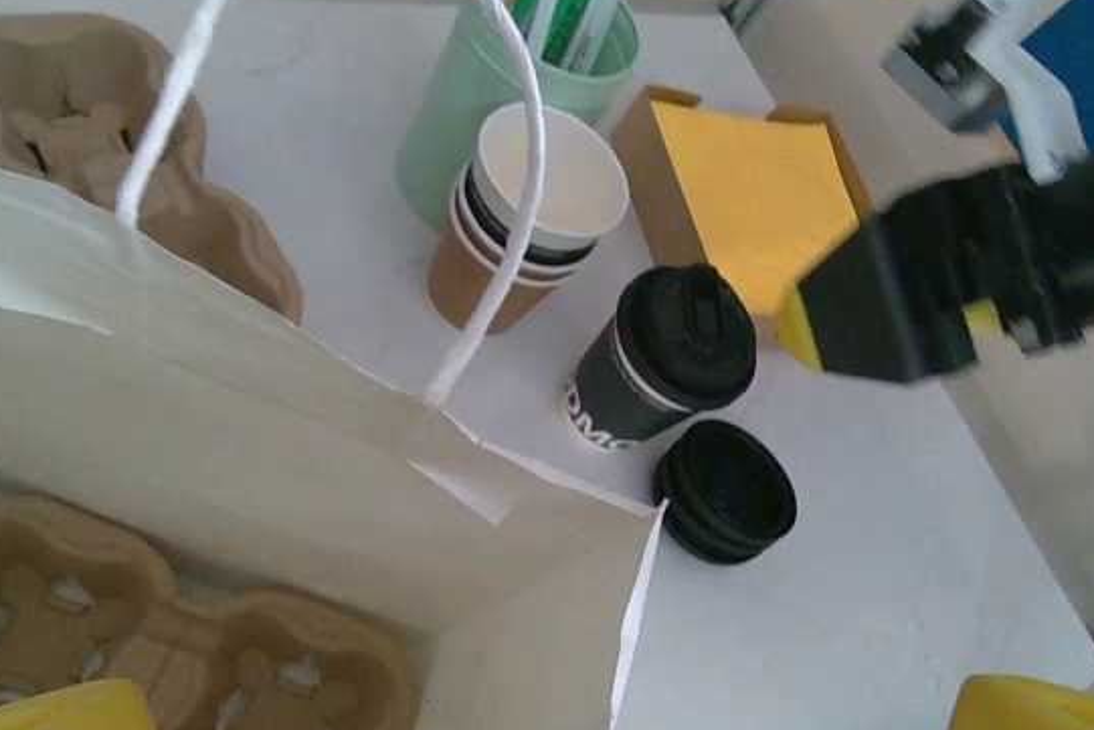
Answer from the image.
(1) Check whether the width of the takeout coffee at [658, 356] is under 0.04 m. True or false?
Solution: False.
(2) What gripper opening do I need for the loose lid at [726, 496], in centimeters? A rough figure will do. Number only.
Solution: 9
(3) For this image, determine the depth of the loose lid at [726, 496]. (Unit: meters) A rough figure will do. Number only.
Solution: 0.50
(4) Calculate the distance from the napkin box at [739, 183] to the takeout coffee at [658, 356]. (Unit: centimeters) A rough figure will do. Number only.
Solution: 28
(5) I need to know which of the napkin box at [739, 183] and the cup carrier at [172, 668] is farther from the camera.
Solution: napkin box
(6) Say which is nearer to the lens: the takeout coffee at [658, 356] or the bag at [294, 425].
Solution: bag
